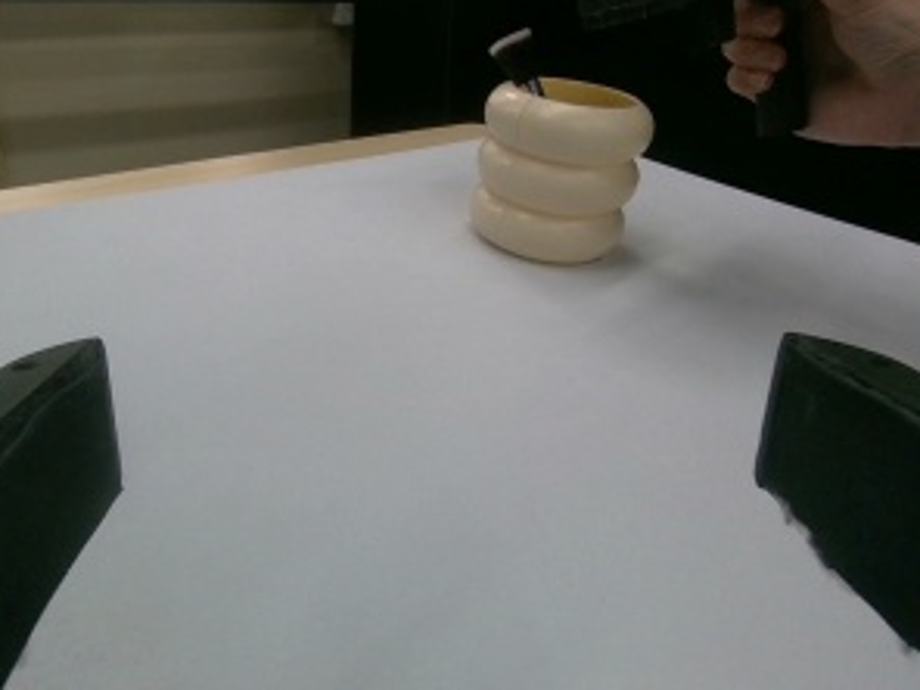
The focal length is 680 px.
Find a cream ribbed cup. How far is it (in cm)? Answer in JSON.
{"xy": [564, 144], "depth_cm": 38.5}
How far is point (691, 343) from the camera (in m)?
0.360
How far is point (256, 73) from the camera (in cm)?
173.6
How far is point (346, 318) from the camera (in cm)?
34.7
